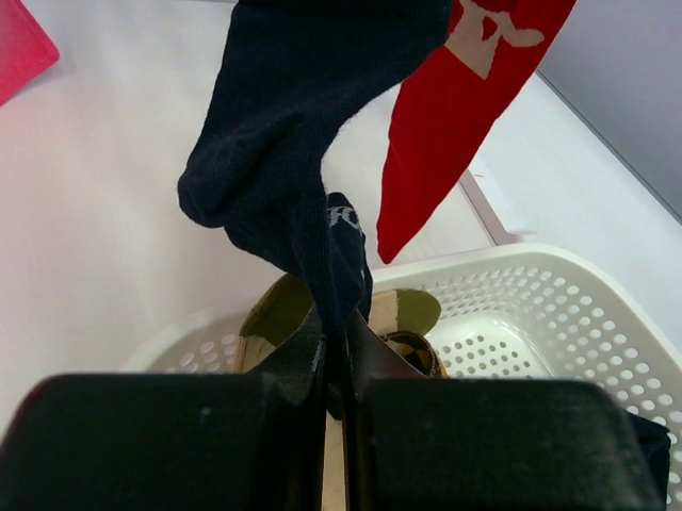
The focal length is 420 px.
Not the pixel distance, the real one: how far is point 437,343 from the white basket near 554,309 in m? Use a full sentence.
A string stretched from point 437,343 to the white basket near 554,309 would measure 0.098 m.
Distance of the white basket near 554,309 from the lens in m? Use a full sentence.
The camera sees the white basket near 554,309 at a depth of 0.333 m.
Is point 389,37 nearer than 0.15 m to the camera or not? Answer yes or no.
yes
